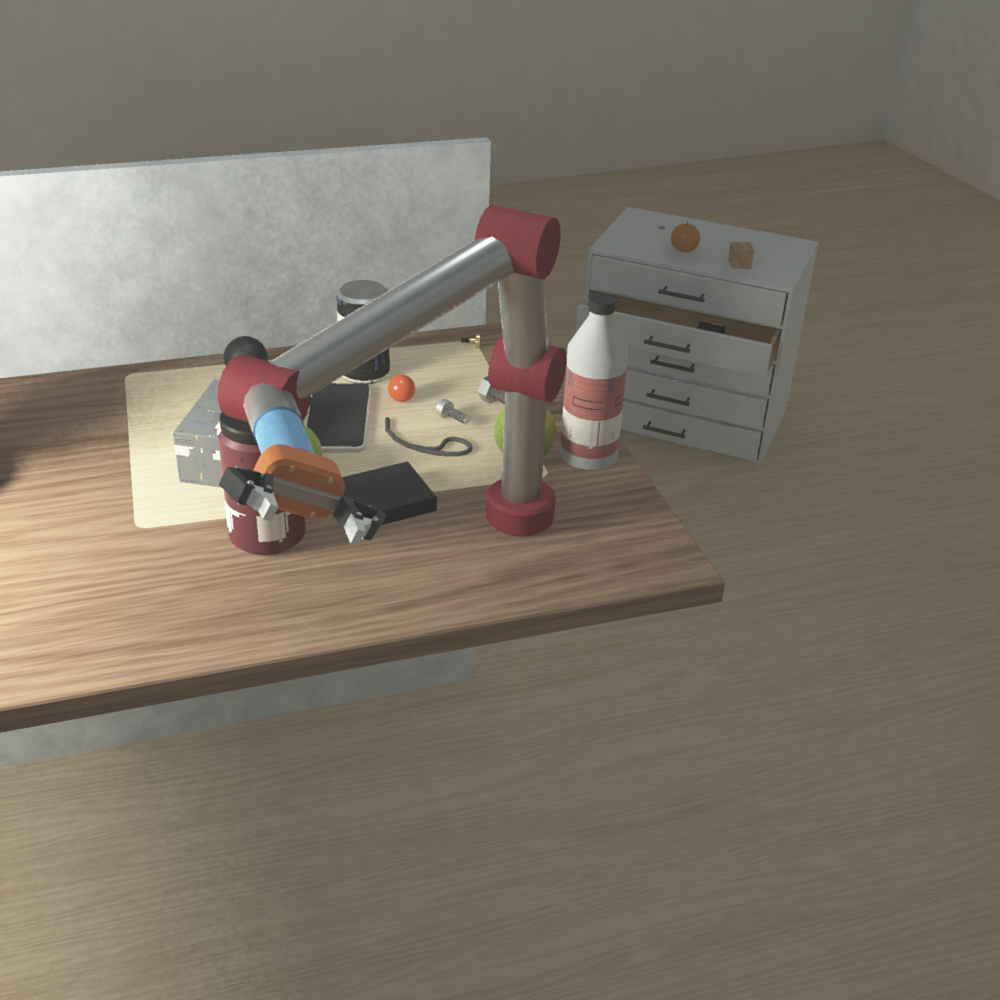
Estimate the camera's range to the bolt at x=450, y=411.
[A] 258 centimeters [B] 157 centimeters

[B] 157 centimeters

Assess if the box at x=392, y=491 is at a larger distance from the camera than the point at x=324, y=365.
[A] Yes [B] No

[A] Yes

how far between the box at x=392, y=491 and the point at x=348, y=287
[A] 56 centimeters [B] 20 centimeters [C] 95 centimeters [D] 33 centimeters

[D] 33 centimeters

please estimate depth for the bottle at x=594, y=389
[A] 102 centimeters [B] 143 centimeters

[B] 143 centimeters

